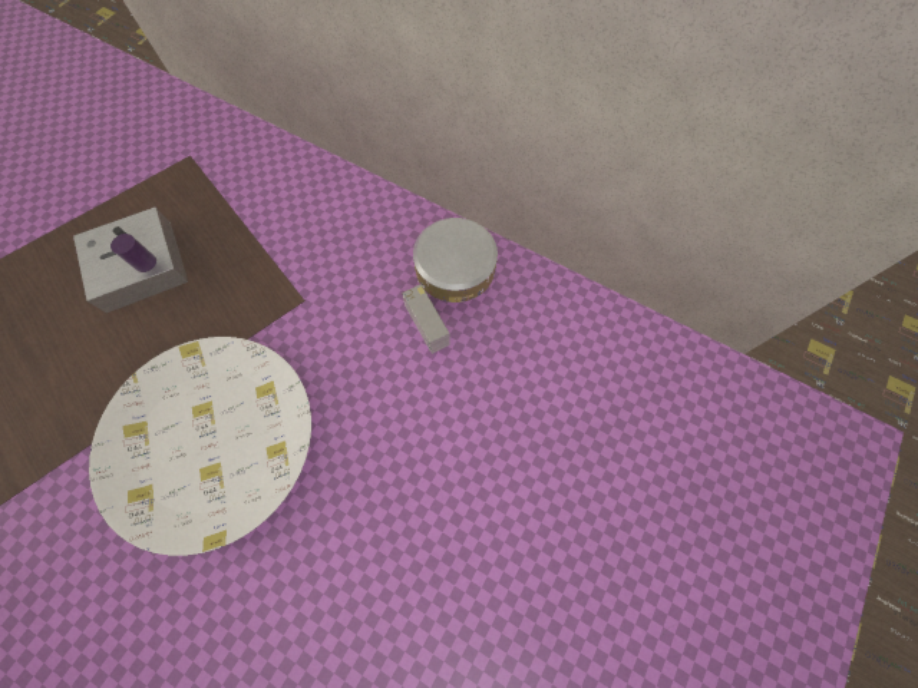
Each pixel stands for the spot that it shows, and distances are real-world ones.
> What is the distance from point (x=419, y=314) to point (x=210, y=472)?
0.234 meters.
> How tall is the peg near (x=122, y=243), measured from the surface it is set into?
0.034 meters.
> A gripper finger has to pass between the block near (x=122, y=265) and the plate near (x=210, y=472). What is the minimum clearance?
0.077 meters.
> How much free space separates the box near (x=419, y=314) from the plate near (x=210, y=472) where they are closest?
0.121 meters.
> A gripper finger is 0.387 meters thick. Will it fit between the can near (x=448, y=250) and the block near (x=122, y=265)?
No.
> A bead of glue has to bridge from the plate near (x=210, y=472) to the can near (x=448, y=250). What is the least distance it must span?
0.150 meters.
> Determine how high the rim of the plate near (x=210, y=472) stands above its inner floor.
0.011 meters.
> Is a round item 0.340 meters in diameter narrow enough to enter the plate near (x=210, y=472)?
No.
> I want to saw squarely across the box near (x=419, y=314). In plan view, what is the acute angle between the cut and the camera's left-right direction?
29 deg.
